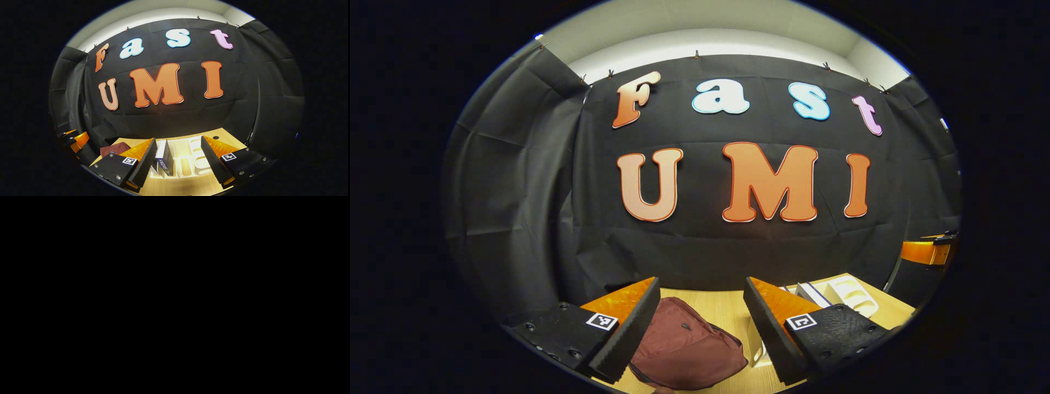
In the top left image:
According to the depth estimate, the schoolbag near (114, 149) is 398 mm from the camera.
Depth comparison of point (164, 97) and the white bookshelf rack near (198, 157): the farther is point (164, 97).
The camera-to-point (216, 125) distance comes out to 717 mm.
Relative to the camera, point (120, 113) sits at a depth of 645 mm.
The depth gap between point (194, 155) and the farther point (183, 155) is 130 mm.
